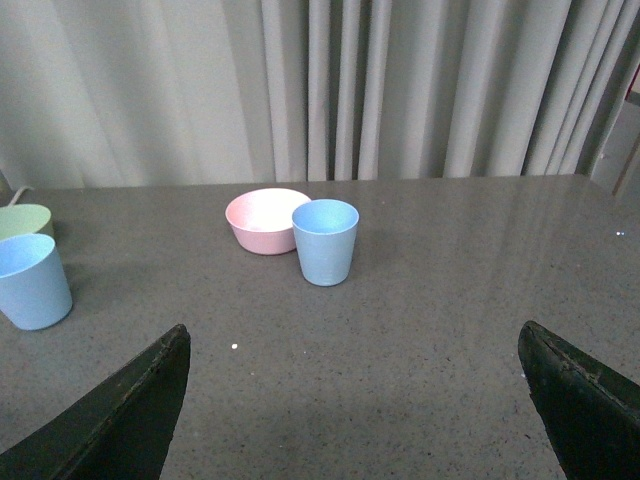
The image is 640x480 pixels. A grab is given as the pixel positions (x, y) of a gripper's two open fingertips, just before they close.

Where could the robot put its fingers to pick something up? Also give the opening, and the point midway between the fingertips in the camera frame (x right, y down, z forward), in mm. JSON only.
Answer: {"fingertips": [[284, 251], [364, 253]], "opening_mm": 90, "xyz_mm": [4, 9, 445]}

